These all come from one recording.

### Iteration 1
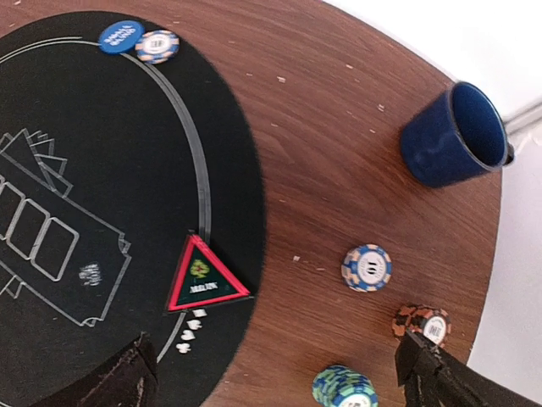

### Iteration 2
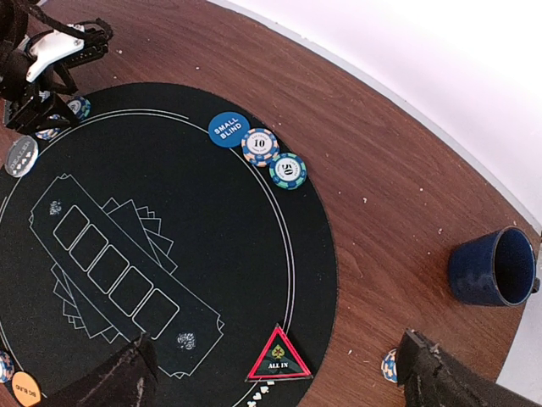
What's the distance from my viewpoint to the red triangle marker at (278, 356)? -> Roughly 10.1 in.
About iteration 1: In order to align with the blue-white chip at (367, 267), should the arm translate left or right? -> Right.
